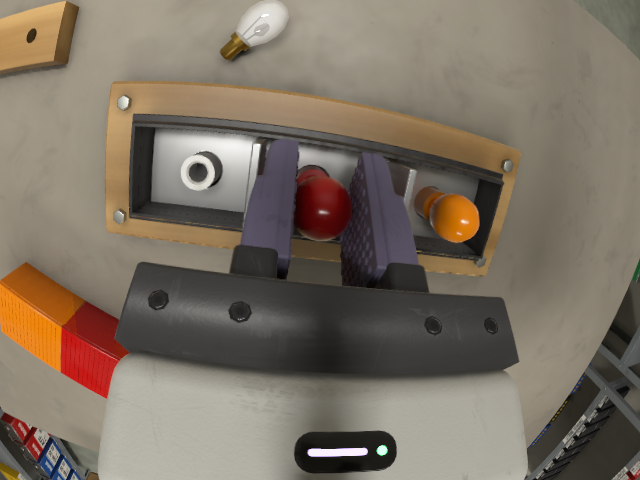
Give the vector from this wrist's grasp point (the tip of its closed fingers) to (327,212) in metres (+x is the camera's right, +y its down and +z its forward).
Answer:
(0.002, 0.014, -0.021)

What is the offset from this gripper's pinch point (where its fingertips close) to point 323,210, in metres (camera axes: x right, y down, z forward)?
(0.001, 0.014, -0.021)

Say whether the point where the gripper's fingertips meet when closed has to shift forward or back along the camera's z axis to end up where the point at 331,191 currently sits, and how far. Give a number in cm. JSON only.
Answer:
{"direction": "back", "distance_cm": 1.8}

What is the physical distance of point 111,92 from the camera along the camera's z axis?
0.494 ft

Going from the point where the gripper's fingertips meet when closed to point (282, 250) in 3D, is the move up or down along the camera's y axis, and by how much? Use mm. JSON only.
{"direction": "down", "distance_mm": 27}

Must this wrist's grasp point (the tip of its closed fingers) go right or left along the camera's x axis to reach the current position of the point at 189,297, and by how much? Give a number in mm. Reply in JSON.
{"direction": "left", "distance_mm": 28}

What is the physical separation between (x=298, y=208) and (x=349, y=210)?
0.019 metres

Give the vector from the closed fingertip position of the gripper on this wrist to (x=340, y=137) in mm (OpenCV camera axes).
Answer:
(10, -28, 26)

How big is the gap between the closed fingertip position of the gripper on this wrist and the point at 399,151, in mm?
57

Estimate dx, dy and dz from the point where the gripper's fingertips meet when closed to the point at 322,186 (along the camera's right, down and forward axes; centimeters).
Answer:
(0.0, 0.5, -1.7)

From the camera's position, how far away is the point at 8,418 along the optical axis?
0.909m

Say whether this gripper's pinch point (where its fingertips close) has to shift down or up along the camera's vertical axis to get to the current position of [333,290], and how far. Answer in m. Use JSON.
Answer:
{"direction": "down", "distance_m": 0.035}

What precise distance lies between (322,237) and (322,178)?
2.2 centimetres

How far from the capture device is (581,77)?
0.621 feet

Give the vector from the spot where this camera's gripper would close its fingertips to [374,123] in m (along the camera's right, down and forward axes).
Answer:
(0.031, -0.044, 0.046)

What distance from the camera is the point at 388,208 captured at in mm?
98

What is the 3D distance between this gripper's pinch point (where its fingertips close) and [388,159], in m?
0.066

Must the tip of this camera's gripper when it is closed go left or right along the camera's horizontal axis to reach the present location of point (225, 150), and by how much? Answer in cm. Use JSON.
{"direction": "left", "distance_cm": 5.3}

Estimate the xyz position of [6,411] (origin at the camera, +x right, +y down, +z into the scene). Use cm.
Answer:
(-49.2, 26.9, 26.7)

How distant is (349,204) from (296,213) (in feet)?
0.065
